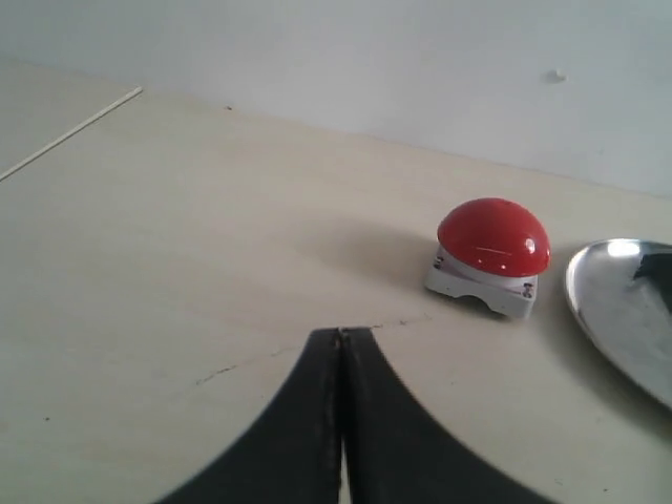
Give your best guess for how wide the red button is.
8.7cm.

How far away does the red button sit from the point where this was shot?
40.6cm.

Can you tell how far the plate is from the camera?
45.4cm.

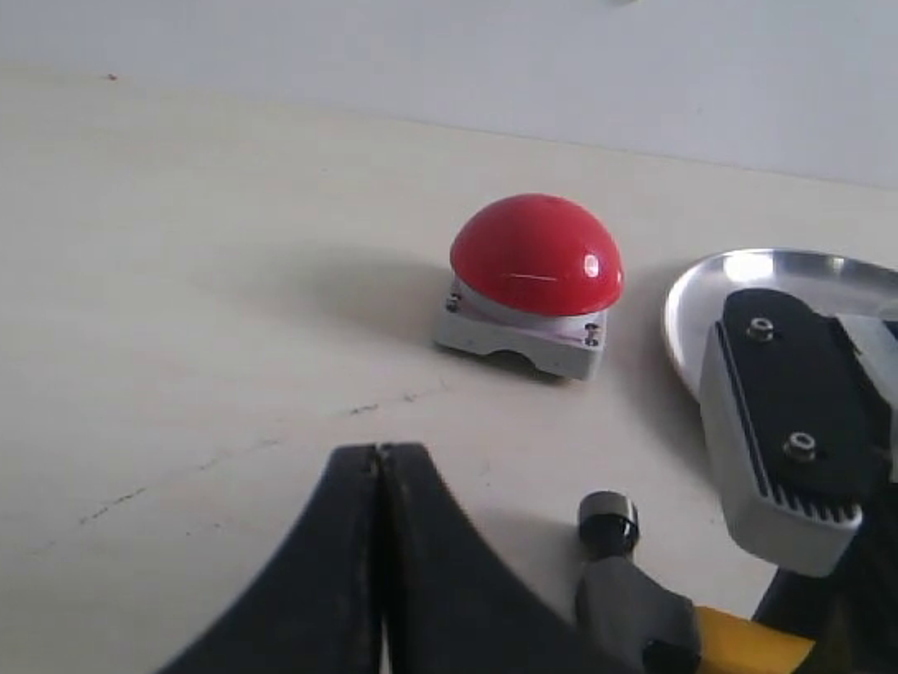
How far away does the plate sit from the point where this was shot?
48.0cm.

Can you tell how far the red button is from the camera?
41.0cm.

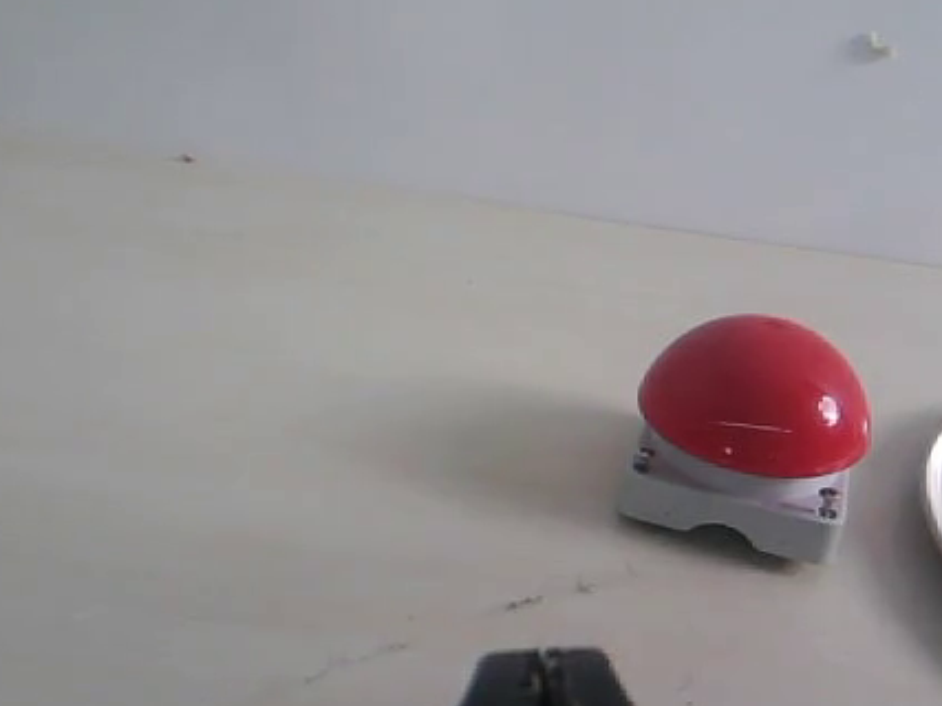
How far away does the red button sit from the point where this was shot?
41.0cm.

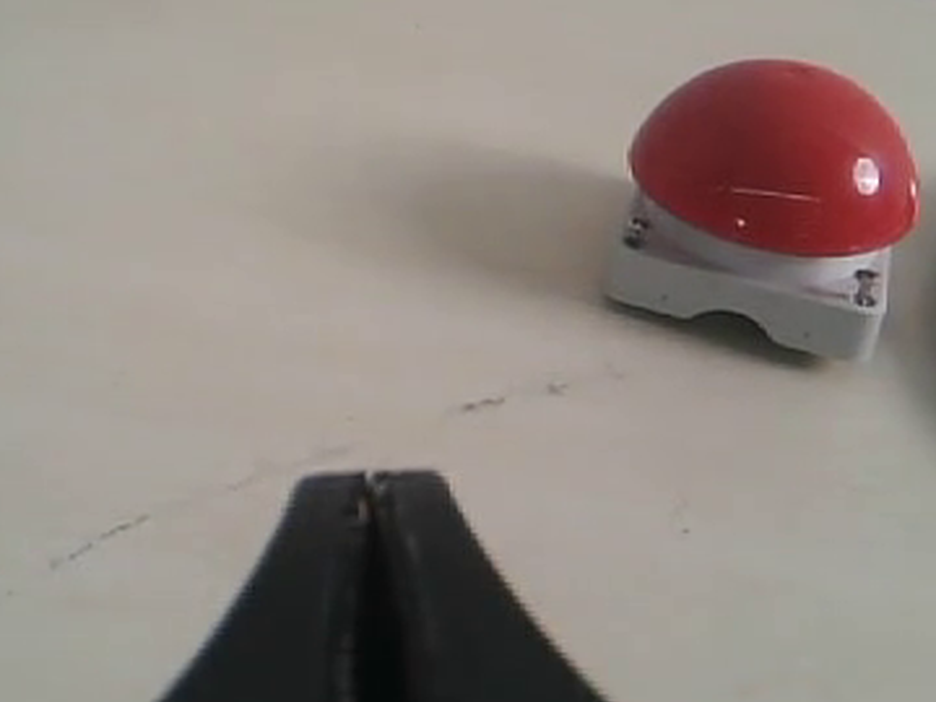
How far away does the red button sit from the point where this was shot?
39.8cm.

